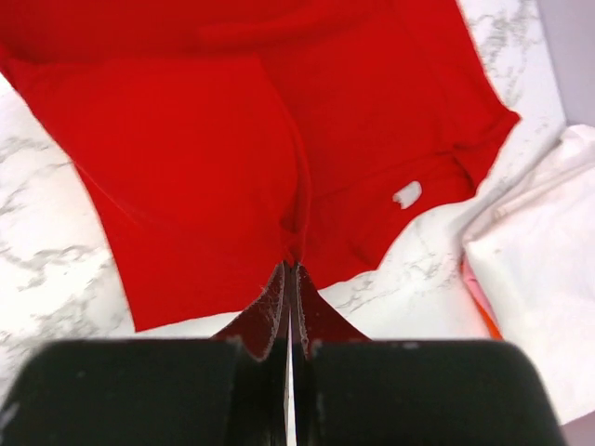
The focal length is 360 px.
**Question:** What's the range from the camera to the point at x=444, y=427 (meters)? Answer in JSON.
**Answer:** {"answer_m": 0.03}

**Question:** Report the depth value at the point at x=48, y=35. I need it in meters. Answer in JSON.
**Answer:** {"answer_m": 0.22}

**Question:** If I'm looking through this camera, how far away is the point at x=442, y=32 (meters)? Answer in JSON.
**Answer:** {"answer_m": 0.33}

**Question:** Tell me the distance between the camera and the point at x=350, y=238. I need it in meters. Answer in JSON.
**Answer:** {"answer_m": 0.33}

